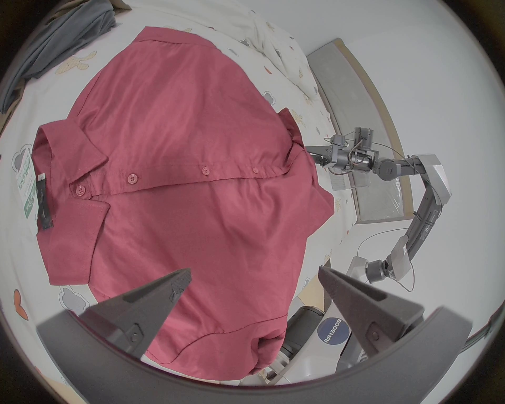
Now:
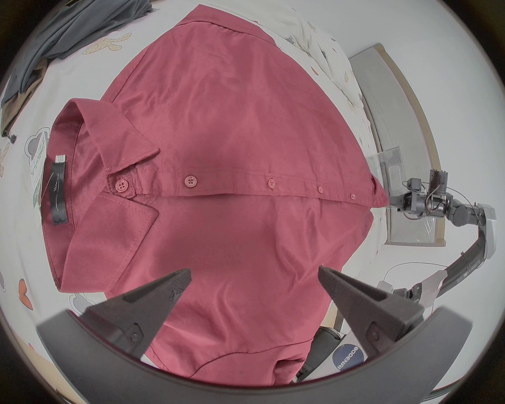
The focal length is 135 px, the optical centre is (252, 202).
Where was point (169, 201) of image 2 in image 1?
[117, 198]
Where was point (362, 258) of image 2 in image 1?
[330, 239]
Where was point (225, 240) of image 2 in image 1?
[169, 228]
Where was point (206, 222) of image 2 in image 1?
[150, 213]
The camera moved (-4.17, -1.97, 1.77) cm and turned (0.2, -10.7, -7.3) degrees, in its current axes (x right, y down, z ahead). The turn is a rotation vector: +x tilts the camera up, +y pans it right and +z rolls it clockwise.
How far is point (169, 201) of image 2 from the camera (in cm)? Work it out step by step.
In image 1: (117, 198)
Lens distortion: too large to triangulate
Depth ~ 11.3 cm
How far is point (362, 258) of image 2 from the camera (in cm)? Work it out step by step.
In image 1: (330, 239)
Lens distortion: too large to triangulate
Depth ~ 37.2 cm
